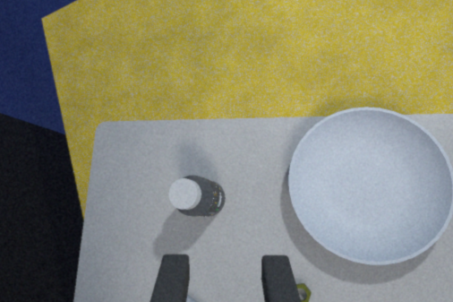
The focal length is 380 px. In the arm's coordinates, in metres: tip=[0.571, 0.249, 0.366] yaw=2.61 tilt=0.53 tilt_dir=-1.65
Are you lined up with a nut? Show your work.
Nut: pixel (307, 291)
Spot straight below the gripper: (294, 235)
Gap right in the image: about 0.012 m
Gap up in the image: about -0.056 m
Image right, in the arm's axes = (cos(yaw), sin(yaw)) = (cos(2.61), sin(2.61)) = (-0.862, 0.507)
Image up, in the arm's axes = (-sin(yaw), cos(yaw)) = (-0.507, -0.862)
Move = gap right * image right + gap up * image up = 0.012 * (-0.862, 0.507) + (-0.056) * (-0.507, -0.862) = (0.018, 0.054) m
Target = tip + move = (0.571, 0.249) + (0.018, 0.054) = (0.589, 0.303) m
Distance to move = sqrt(0.018^2 + 0.054^2) = 0.057 m
Lined up (within 0.02 m)? 0.057 >= 0.02, so no
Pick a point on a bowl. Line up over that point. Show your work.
Bowl: pixel (372, 185)
Spot straight below the gripper: (294, 235)
Gap right in the image: about 0.086 m
Gap up in the image: about 0.053 m
Image right, in the arm's axes = (cos(yaw), sin(yaw)) = (cos(2.61), sin(2.61)) = (-0.862, 0.507)
Image up, in the arm's axes = (-sin(yaw), cos(yaw)) = (-0.507, -0.862)
Move = gap right * image right + gap up * image up = 0.086 * (-0.862, 0.507) + 0.053 * (-0.507, -0.862) = (-0.101, -0.002) m
Target = tip + move = (0.571, 0.249) + (-0.101, -0.002) = (0.470, 0.247) m
Distance to move = sqrt((-0.101)^2 + (-0.002)^2) = 0.101 m
Lined up before moving (within 0.02 m)? 0.101 >= 0.02, so no
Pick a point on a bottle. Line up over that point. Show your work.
Bottle: pixel (197, 196)
Spot straight below the gripper: (294, 235)
Gap right in the image: about -0.085 m
Gap up in the image: about 0.038 m
Image right, in the arm's axes = (cos(yaw), sin(yaw)) = (cos(2.61), sin(2.61)) = (-0.862, 0.507)
Image up, in the arm's axes = (-sin(yaw), cos(yaw)) = (-0.507, -0.862)
Move = gap right * image right + gap up * image up = -0.085 * (-0.862, 0.507) + 0.038 * (-0.507, -0.862) = (0.054, -0.076) m
Target = tip + move = (0.571, 0.249) + (0.054, -0.076) = (0.625, 0.173) m
Distance to move = sqrt(0.054^2 + (-0.076)^2) = 0.093 m
Lined up before moving (within 0.02 m)? 0.093 >= 0.02, so no
